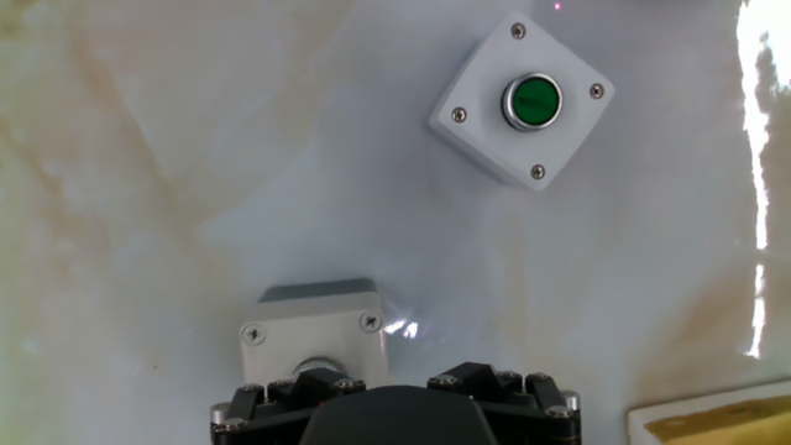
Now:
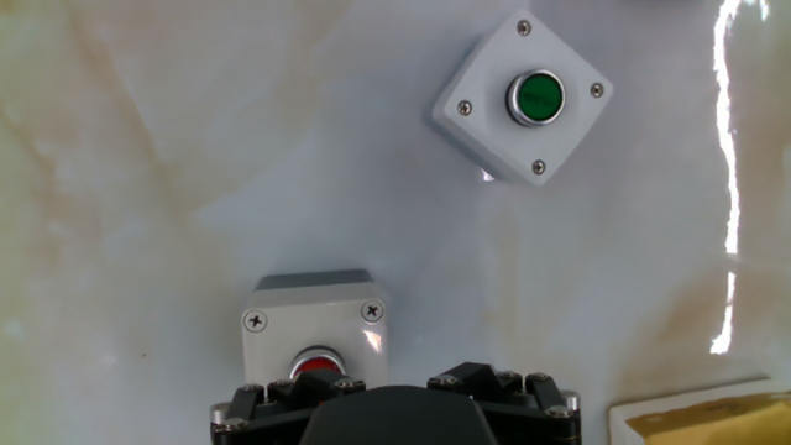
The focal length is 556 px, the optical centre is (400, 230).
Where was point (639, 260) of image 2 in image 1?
[654, 260]
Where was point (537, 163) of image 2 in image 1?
[536, 168]
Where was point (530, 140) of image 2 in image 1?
[528, 145]
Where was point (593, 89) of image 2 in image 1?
[593, 90]
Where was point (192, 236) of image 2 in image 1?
[197, 250]
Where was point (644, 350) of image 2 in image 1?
[662, 353]
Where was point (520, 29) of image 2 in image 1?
[515, 32]
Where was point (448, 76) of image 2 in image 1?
[447, 79]
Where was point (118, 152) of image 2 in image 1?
[122, 169]
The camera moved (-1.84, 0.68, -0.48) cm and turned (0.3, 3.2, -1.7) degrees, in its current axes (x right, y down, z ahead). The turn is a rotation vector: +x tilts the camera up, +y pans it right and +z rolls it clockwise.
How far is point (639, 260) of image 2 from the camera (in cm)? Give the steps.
In image 1: (654, 260)
Lens distortion: small
Corrected for the turn = (654, 260) rotated by (-0.3, -3.2, 1.7) degrees = (616, 269)
Disparity in x = 616 − 639 = -23 px
Pixels from centre = 616 − 400 = 216 px
Depth = (focal length × move right − pixels from centre × move ahead) ÷ disparity = (556 × (-1.84) − 216 × (-0.48)) ÷ (-23) = (-1023.04 − (-103.68)) ÷ (-23) = -919.36 ÷ (-23) = 40.0 cm
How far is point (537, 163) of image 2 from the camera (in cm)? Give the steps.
In image 1: (536, 168)
Lens distortion: small
Corrected for the turn = (536, 168) rotated by (-0.3, -3.2, 1.7) degrees = (505, 175)
Disparity in x = 505 − 537 = -32 px
Pixels from centre = 505 − 400 = 105 px
Depth = (focal length × move right − pixels from centre × move ahead) ÷ disparity = (556 × (-1.84) − 105 × (-0.48)) ÷ (-32) = (-1023.04 − (-50.4)) ÷ (-32) = -972.64 ÷ (-32) = 30.4 cm
